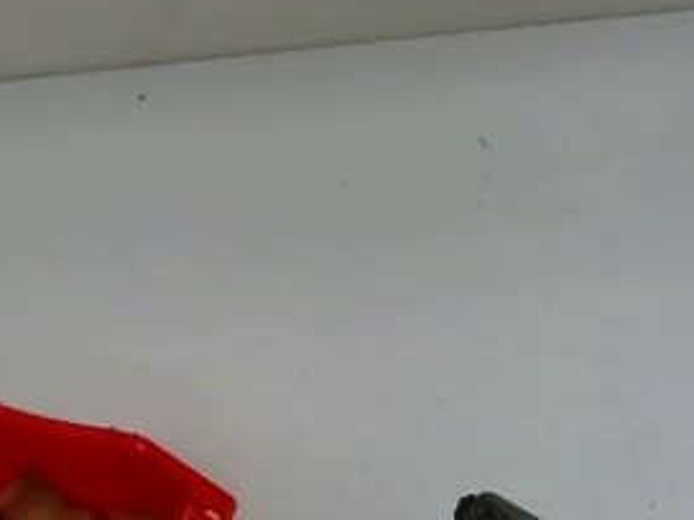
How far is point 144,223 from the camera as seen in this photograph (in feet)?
2.33

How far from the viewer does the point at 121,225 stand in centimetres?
71.2

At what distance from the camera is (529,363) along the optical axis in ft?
1.95

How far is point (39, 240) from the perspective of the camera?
71.3 cm

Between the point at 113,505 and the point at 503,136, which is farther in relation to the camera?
the point at 503,136

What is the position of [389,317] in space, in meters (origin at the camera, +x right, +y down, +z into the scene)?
(0.025, 0.036, 0.629)

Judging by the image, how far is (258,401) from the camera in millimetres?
601

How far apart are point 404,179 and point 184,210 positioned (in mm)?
152

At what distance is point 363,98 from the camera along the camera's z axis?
76.0 centimetres

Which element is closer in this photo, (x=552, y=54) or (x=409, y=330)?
(x=409, y=330)

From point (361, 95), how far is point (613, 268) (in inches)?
9.21

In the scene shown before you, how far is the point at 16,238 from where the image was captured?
2.358ft

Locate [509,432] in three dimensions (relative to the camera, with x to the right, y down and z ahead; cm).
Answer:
(8.8, 9.6, 56.7)

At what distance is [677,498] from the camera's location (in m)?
0.53

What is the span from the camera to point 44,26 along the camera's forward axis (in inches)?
31.49

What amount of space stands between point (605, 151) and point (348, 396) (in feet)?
0.79

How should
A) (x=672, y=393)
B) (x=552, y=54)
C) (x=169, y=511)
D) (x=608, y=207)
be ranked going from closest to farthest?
(x=169, y=511) < (x=672, y=393) < (x=608, y=207) < (x=552, y=54)

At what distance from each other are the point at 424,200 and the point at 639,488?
0.786 ft

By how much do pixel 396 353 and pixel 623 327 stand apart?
0.13 meters

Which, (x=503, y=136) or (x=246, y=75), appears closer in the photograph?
(x=503, y=136)

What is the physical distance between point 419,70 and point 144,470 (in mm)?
393

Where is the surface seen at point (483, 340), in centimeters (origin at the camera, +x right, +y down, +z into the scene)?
(7.9, 4.8, 60.9)

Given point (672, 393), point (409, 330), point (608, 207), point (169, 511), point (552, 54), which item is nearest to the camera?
point (169, 511)
